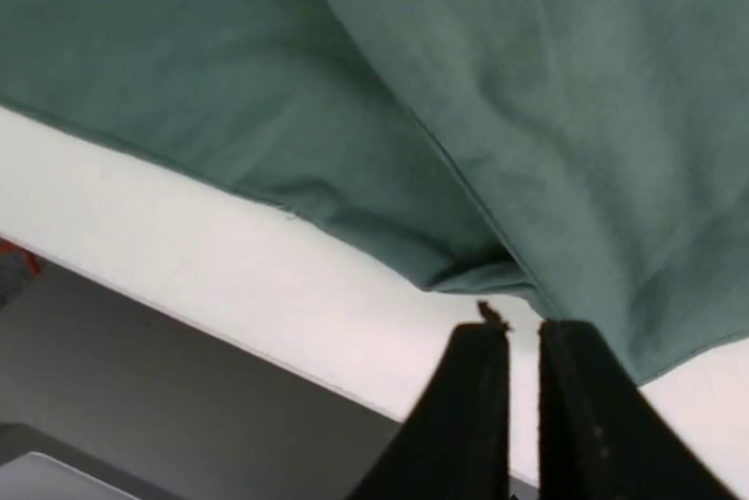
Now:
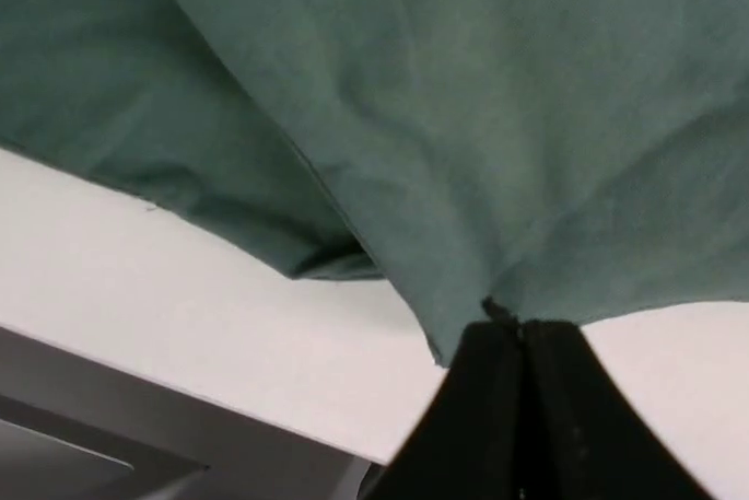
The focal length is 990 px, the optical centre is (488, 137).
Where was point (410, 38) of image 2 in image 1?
[551, 41]
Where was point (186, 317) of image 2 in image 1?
[318, 335]
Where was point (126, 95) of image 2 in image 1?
[272, 105]
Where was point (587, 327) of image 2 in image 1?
[736, 345]
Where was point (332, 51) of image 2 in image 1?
[473, 56]
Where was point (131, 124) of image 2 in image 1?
[275, 133]
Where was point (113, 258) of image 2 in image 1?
[249, 272]
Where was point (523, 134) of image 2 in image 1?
[665, 135]
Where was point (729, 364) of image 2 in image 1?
out of view
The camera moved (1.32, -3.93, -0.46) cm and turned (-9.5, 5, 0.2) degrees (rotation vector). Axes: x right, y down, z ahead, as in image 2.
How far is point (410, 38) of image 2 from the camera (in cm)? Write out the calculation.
Same point in image 1: (551, 41)
Lens distortion: small
Corrected for the turn = (551, 41) rotated by (9.5, -5, -0.2) degrees = (464, -129)
Disparity in y = -129 - 38 = -167 px
Pixels from centre = -129 - 137 = -266 px
Depth = (focal length * move down - pixels from centre * move ahead) / disparity = (990 * (-3.93) - (-266) * (-0.46)) / (-167) = (-3890.7 - 122.36) / (-167) = -4013.06 / (-167) = 24.0 cm
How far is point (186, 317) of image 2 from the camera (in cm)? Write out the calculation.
Same point in image 1: (318, 335)
Lens distortion: small
Corrected for the turn = (318, 335) rotated by (9.5, -5, -0.2) degrees = (232, 171)
Disparity in y = 171 - 317 = -146 px
Pixels from centre = 171 - 137 = 34 px
Depth = (focal length * move down - pixels from centre * move ahead) / disparity = (990 * (-3.93) - 34 * (-0.46)) / (-146) = (-3890.7 - (-15.64)) / (-146) = -3875.06 / (-146) = 26.5 cm
